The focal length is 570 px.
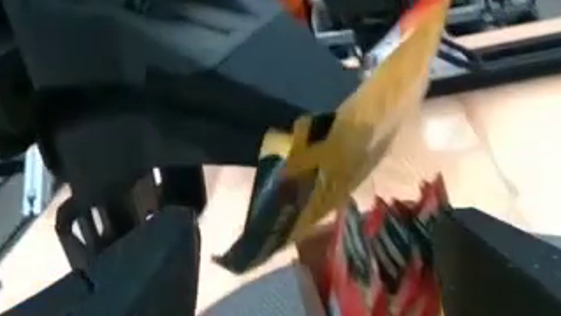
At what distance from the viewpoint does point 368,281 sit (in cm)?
25.7

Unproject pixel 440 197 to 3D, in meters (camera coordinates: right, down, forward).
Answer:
(0.073, 0.018, 0.265)

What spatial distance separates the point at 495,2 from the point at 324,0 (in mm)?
1622

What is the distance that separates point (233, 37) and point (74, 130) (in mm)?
48

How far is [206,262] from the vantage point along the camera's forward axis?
0.420 meters

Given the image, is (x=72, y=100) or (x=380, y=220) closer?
(x=72, y=100)

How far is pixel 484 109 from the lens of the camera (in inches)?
20.93

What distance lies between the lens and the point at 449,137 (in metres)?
0.501

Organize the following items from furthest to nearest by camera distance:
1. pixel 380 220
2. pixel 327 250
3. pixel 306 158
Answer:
pixel 327 250 → pixel 380 220 → pixel 306 158

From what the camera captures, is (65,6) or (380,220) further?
(380,220)

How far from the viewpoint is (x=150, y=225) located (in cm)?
9.2

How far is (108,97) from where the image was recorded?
0.136 meters

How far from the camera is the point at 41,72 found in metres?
0.127

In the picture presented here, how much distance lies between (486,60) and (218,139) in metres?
0.525

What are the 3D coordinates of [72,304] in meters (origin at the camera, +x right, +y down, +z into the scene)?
(-0.024, 0.017, 0.065)

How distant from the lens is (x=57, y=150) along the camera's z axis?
0.150m

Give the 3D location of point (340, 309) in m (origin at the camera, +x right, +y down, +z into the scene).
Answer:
(0.027, 0.070, 0.267)

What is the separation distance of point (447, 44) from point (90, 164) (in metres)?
0.518

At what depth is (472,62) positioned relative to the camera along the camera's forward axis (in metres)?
0.581

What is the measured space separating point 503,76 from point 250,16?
0.490 meters

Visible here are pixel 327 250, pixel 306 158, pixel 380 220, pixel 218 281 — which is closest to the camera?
pixel 306 158

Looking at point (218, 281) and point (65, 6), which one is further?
point (218, 281)

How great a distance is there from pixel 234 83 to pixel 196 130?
19 millimetres
